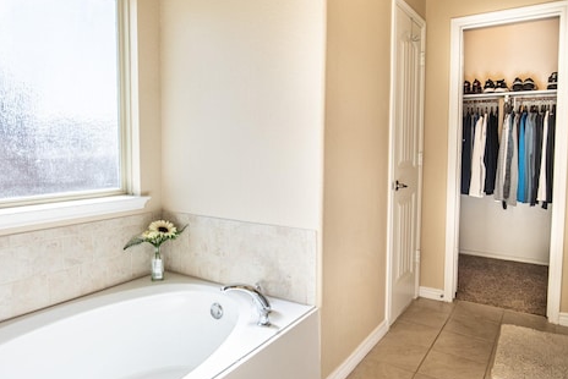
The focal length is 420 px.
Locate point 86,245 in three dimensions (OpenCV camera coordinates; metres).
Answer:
(-0.99, 0.28, 2.07)

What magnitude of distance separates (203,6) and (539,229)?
3.88 m

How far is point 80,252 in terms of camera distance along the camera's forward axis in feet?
6.70

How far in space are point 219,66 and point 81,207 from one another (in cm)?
99

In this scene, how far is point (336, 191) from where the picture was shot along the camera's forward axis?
2065 millimetres

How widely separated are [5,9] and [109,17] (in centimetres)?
55

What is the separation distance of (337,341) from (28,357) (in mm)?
1400

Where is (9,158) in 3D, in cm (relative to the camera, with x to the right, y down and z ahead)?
(-121, -14, 180)

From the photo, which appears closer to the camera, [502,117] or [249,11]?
[249,11]

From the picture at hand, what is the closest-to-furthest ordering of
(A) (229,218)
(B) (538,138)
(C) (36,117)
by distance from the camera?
(C) (36,117)
(A) (229,218)
(B) (538,138)

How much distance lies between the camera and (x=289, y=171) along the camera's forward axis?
199 cm

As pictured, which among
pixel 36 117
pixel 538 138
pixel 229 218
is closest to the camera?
pixel 36 117

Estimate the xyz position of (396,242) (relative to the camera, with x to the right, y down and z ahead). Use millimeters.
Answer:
(753, 357, 2865)

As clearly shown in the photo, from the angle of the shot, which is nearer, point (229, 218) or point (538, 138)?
point (229, 218)

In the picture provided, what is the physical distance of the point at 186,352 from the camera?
6.80ft

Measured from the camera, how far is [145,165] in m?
2.38

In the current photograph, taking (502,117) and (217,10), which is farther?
(502,117)

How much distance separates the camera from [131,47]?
2.28 metres

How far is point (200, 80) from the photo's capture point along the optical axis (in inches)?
88.3

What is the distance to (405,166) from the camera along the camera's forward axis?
297 cm

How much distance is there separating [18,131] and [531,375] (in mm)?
2817

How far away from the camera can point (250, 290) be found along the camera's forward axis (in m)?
1.84

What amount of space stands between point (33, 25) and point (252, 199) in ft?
4.29
